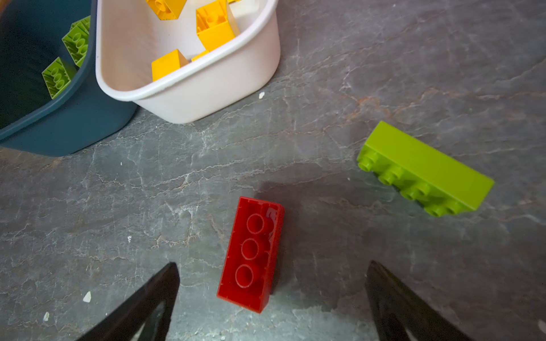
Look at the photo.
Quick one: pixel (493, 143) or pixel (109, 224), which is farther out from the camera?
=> Pixel (109, 224)
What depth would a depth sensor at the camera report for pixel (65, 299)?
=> 18.1 cm
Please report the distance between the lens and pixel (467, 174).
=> 10.5 cm
